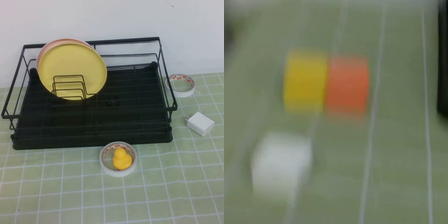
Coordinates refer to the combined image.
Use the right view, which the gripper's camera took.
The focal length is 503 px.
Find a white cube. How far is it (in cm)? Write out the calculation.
Pixel: (281, 162)
Endpoints: (251, 159), (307, 172)
Size in pixels = √((307 − 251)² + (172 − 159)²) = 57 px
Actual size ≈ 4.0 cm
Depth = focal length × actual size / size in pixels = 503 × 4.0 / 57 = 35.3 cm
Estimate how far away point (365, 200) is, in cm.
36.4
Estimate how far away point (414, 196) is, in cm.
37.3
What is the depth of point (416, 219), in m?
0.355
